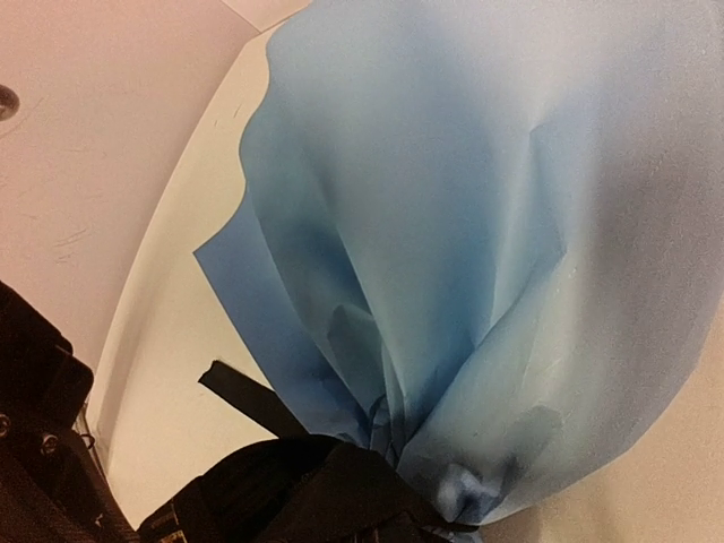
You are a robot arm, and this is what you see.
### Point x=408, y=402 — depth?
116 mm

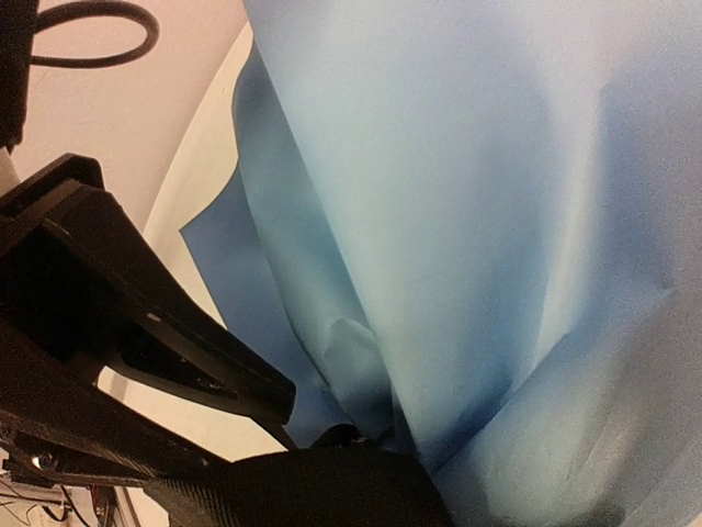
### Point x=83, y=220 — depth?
84 mm

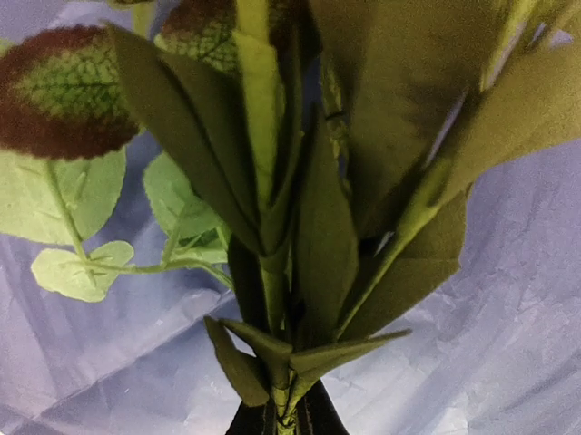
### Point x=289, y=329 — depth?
84 mm

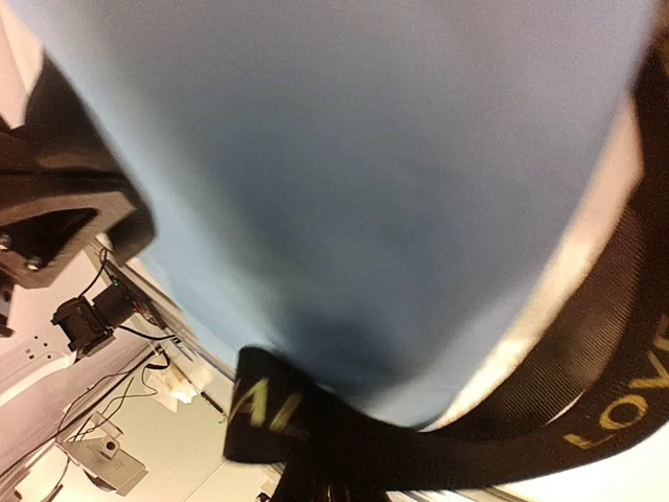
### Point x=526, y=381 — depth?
90 mm

